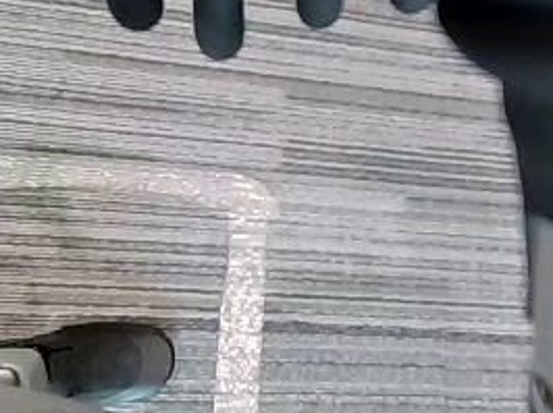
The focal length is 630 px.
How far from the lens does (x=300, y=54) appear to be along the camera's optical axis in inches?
24.32

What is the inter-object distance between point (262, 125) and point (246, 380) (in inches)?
9.32

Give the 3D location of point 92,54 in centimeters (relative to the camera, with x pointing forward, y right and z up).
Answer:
(57.2, -17.0, 14.2)

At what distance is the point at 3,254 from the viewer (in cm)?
54.6

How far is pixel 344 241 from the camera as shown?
613mm

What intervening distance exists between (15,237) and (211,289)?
0.175m

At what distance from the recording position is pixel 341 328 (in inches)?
23.87

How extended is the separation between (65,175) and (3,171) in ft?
0.169

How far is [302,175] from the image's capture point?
609mm

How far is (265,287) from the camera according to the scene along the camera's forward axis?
23.34 inches

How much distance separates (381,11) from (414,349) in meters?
0.345

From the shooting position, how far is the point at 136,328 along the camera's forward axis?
0.556m

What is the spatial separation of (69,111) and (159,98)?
8.1 centimetres

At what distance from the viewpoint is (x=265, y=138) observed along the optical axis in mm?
603

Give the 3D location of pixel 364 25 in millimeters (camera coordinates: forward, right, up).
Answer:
(638, 93, 190)

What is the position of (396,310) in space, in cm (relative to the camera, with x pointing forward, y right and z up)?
(61.9, 11.7, -9.9)

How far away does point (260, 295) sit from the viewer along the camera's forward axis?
591 millimetres

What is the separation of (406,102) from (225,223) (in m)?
0.226
